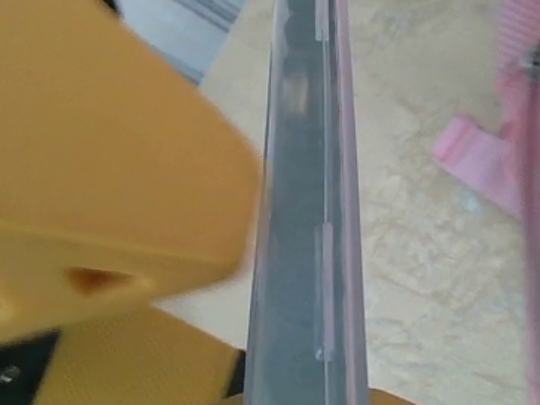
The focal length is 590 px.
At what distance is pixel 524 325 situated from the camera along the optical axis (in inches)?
9.08

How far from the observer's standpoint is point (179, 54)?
59.0cm

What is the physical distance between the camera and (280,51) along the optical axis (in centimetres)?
9.0

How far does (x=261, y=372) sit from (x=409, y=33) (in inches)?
12.50

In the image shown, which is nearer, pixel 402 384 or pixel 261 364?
pixel 261 364

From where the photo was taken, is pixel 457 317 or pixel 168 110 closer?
pixel 168 110

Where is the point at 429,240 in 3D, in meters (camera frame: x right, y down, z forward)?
(0.078, 0.019, 0.283)

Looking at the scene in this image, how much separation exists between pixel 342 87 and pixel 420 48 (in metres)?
0.268

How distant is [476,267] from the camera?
257 millimetres

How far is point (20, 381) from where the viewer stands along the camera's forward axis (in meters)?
0.127

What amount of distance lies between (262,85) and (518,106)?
0.293m

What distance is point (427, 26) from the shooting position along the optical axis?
1.093ft

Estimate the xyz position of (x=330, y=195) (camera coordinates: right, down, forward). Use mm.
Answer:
(8, -1, 72)

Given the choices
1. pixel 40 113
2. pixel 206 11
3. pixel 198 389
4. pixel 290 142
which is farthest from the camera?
pixel 206 11

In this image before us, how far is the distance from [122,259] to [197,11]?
565mm

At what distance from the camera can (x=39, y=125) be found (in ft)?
0.148

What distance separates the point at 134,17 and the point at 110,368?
0.489 m

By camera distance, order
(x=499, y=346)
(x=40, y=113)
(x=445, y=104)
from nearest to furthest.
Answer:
(x=40, y=113)
(x=499, y=346)
(x=445, y=104)

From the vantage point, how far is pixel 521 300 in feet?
0.772

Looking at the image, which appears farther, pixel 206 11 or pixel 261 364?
pixel 206 11

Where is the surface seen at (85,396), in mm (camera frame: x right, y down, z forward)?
(-38, 40, 123)

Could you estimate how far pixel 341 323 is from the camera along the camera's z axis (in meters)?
0.062
